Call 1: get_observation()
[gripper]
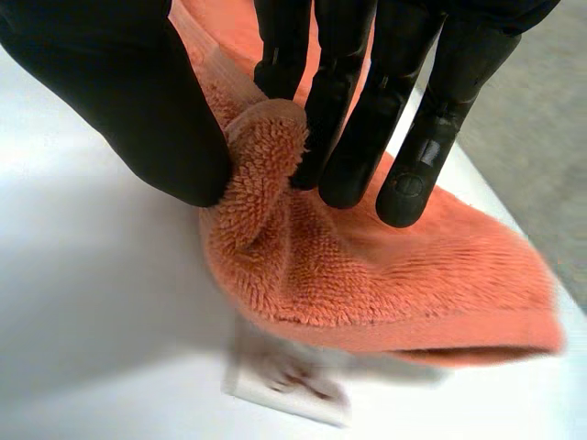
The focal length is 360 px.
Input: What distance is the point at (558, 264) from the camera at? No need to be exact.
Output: Around 59cm.
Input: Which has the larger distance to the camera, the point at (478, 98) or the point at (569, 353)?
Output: The point at (478, 98).
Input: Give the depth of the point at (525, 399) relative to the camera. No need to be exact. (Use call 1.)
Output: Around 26cm.
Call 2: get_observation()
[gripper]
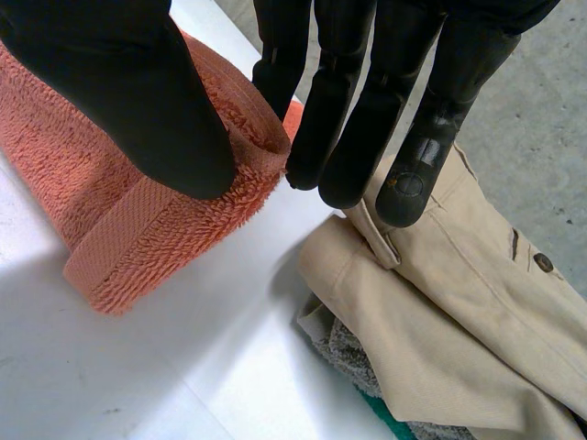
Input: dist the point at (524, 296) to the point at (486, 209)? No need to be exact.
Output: Around 11cm.
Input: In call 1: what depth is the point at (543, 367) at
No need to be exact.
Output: Around 31cm.
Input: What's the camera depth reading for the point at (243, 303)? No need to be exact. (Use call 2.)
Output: Around 24cm.
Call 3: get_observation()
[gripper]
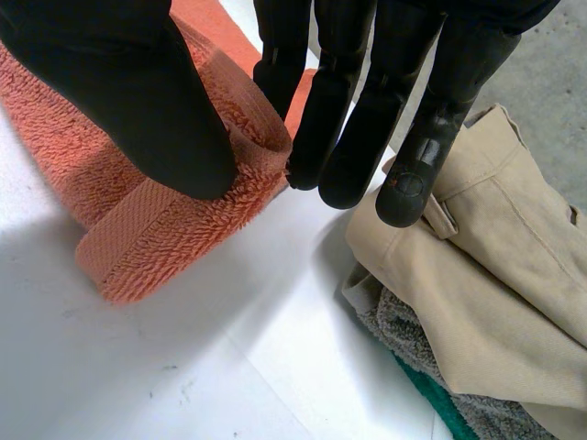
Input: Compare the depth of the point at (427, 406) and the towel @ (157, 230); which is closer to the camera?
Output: The towel @ (157, 230).
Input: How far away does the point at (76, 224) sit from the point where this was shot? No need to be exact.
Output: Around 16cm.
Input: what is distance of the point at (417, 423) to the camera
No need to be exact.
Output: Around 25cm.
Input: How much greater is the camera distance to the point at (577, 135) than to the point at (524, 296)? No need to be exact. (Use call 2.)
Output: Around 35cm.
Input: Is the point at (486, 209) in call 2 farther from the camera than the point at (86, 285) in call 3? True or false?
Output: True.
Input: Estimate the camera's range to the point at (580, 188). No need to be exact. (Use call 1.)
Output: Around 57cm.
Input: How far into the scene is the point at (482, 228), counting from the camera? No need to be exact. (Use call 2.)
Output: Around 26cm.
